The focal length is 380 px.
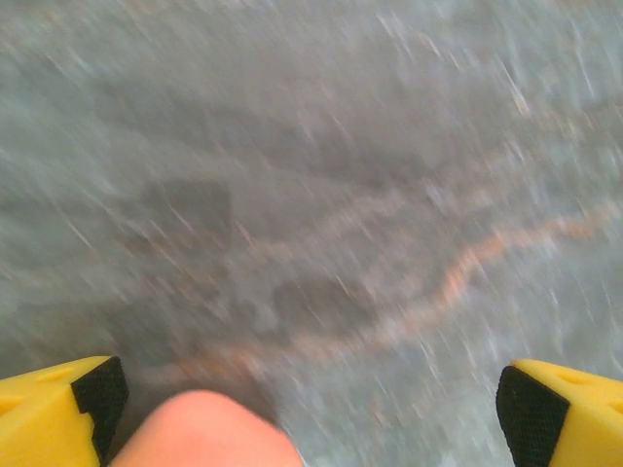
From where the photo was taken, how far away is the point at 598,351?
0.150 metres

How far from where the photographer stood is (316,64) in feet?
0.356

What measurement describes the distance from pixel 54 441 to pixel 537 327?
5.86 inches

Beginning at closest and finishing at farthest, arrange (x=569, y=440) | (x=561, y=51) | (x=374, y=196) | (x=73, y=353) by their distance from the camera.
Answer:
1. (x=569, y=440)
2. (x=73, y=353)
3. (x=374, y=196)
4. (x=561, y=51)

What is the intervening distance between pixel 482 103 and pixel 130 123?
109 millimetres

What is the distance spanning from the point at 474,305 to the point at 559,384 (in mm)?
57

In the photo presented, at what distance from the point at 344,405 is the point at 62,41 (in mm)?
122

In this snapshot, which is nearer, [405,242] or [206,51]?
[206,51]

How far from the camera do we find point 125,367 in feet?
0.314

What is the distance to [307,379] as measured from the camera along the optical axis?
0.111 meters

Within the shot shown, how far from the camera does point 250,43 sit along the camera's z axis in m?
0.102

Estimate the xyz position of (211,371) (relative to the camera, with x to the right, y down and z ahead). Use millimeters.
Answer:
(-26, 37, 103)

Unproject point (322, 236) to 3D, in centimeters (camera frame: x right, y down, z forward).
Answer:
(0.5, 0.1, 11.1)

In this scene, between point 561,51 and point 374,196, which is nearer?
point 374,196

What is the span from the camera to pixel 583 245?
14.6 cm

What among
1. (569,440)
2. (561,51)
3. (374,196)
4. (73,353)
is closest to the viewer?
(569,440)

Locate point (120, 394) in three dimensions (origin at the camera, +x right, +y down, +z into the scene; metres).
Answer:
(-0.046, 0.039, 0.093)

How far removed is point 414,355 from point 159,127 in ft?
0.331

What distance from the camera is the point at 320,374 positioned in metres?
0.113

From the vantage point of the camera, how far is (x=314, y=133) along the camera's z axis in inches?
4.30

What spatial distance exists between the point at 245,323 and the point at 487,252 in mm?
85

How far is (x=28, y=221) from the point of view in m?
0.088

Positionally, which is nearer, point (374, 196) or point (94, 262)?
point (94, 262)
